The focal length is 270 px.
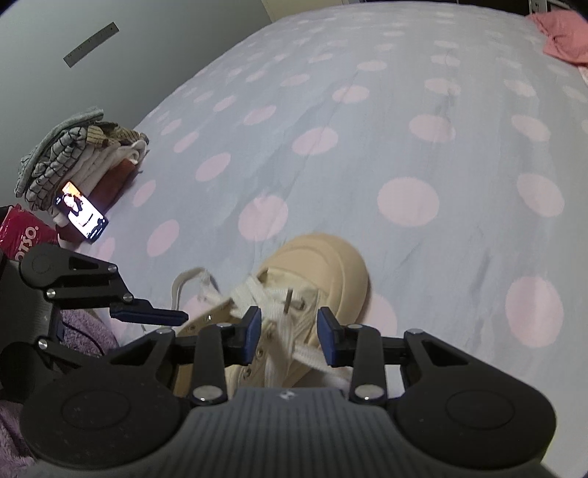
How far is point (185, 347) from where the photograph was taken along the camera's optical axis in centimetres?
8.8

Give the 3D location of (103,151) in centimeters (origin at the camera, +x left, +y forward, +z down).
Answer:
(44.7, 51.5, -23.1)

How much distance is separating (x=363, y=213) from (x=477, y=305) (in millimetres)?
161

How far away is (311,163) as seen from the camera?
1.238 feet

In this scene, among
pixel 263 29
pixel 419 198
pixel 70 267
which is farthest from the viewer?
pixel 263 29

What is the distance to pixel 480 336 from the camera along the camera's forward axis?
0.191 meters

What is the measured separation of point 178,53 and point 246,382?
219.4 cm

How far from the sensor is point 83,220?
0.514 metres

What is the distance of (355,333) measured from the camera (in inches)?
3.91

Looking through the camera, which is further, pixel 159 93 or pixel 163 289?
pixel 159 93

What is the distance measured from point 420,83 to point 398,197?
0.304 metres

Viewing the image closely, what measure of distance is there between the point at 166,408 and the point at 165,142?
72.9cm

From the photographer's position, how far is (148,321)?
182 mm

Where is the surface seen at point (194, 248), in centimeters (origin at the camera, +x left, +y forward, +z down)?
(13.5, 37.1, 0.0)

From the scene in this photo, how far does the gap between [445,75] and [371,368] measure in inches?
22.86

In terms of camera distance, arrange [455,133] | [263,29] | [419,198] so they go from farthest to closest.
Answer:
[263,29], [455,133], [419,198]

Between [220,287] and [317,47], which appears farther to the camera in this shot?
[317,47]

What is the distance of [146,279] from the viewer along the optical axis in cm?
38.1

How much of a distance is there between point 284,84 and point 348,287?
0.552 m

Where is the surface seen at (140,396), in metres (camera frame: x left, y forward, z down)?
(0.033, 0.047, 0.032)

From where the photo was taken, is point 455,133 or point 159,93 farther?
point 159,93

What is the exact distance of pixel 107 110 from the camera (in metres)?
1.308

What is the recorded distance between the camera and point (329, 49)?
2.092ft
